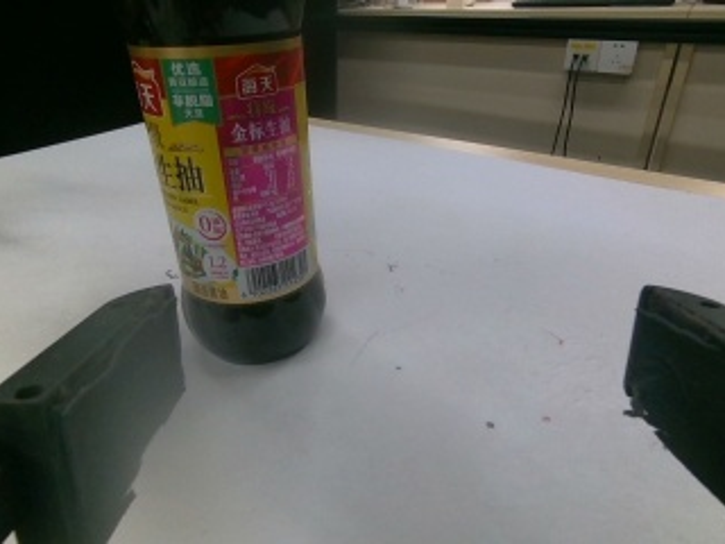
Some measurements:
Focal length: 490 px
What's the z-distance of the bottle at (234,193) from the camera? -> 18 cm.
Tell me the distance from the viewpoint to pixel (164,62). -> 16 cm.
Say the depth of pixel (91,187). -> 43 cm.
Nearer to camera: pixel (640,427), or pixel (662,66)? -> Pixel (640,427).
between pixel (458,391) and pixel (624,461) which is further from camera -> Pixel (458,391).
